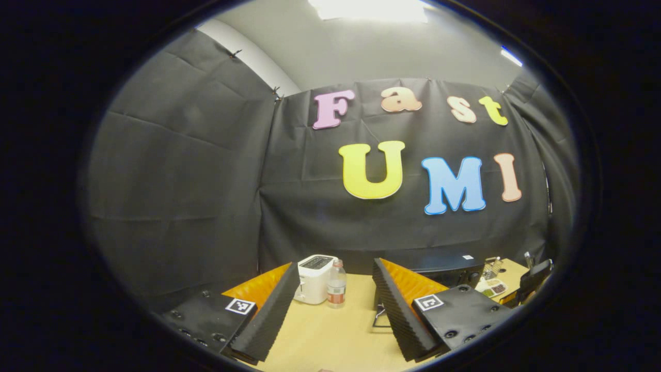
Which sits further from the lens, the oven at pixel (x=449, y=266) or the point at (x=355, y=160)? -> The point at (x=355, y=160).
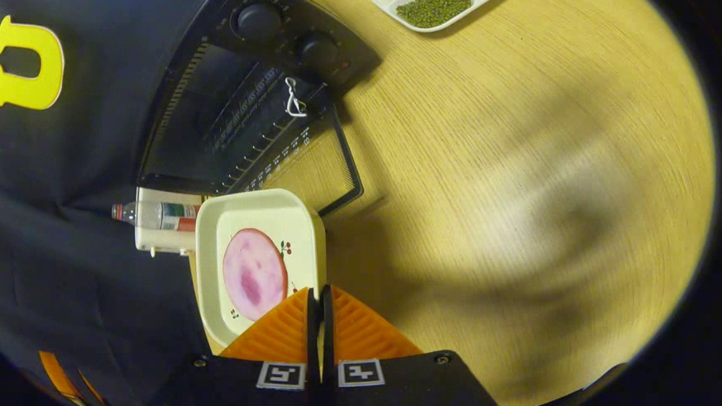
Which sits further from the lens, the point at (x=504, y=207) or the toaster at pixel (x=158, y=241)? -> The toaster at pixel (x=158, y=241).
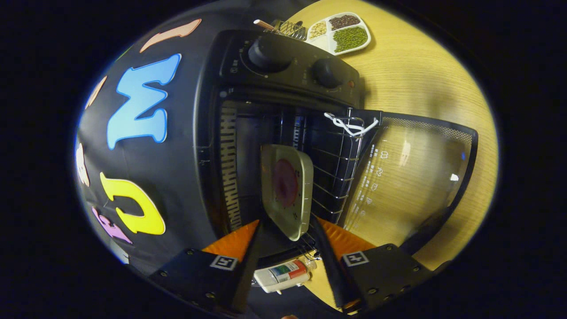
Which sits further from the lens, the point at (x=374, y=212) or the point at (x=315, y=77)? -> The point at (x=374, y=212).
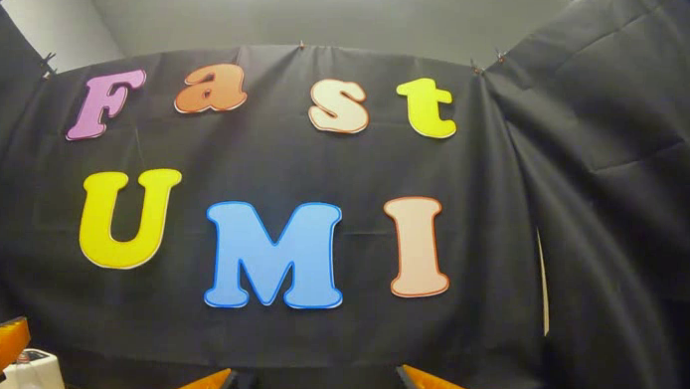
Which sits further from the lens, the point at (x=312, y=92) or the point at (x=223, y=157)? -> The point at (x=312, y=92).
